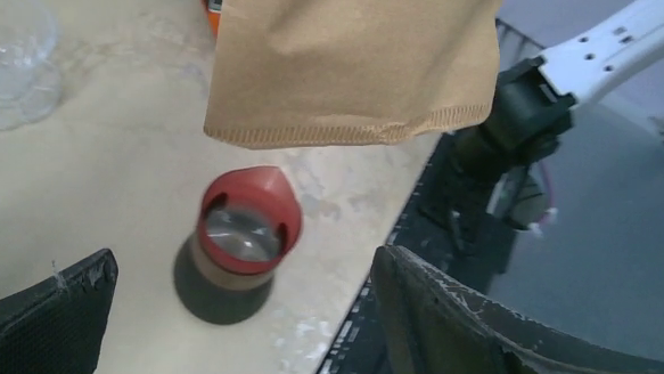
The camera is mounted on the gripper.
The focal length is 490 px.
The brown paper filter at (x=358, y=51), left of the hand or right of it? right
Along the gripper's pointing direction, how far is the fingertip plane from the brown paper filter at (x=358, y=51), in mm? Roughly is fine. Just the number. 36
